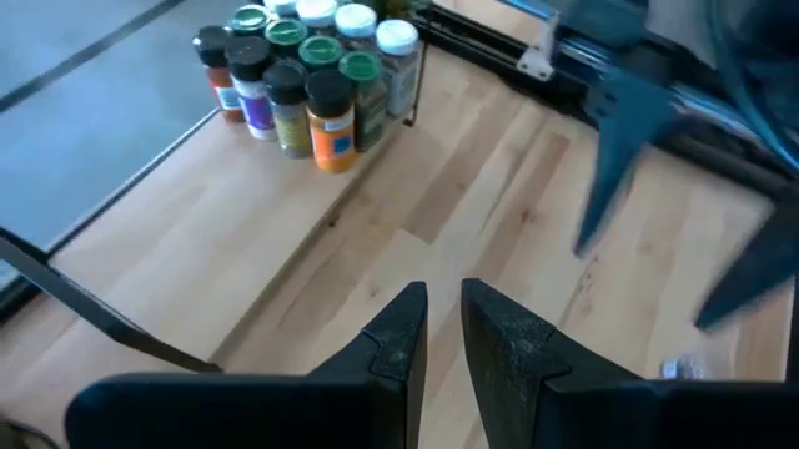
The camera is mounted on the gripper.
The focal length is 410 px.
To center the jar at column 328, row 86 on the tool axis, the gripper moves 0.08m left and 0.05m up.
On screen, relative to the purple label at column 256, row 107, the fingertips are lower.
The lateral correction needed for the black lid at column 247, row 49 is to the left.
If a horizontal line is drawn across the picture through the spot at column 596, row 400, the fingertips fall above it.
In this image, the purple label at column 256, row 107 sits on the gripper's left.
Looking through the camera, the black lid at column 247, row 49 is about 0.40m away.
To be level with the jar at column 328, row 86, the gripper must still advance 0.31m.
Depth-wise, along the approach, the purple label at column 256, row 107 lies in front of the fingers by 0.36m.
